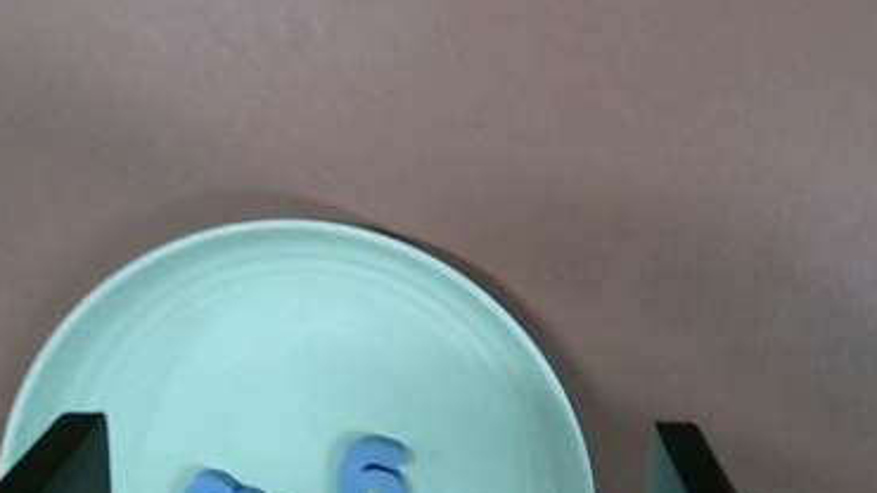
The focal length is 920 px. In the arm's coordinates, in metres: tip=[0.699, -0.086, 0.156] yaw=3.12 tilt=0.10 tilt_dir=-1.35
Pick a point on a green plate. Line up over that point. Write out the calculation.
Green plate: at (385, 278)
Where the gripper would land: (421, 305)
Gap right in the picture ≈ -0.012 m
Gap up in the picture ≈ 0.010 m
Picture right, in the arm's axes = (cos(yaw), sin(yaw)) = (cos(3.12), sin(3.12)) = (-1.000, 0.022)
Picture up, in the arm's axes = (-sin(yaw), cos(yaw)) = (-0.022, -1.000)
Move = gap right * picture right + gap up * picture up = -0.012 * (-1.000, 0.022) + 0.010 * (-0.022, -1.000) = (0.012, -0.010) m
Target = tip + move = (0.699, -0.086) + (0.012, -0.010) = (0.711, -0.096) m
Distance to move = sqrt(0.012^2 + (-0.010)^2) = 0.016 m
Lined up before moving (within 0.02 m)? 0.016 < 0.02, so yes
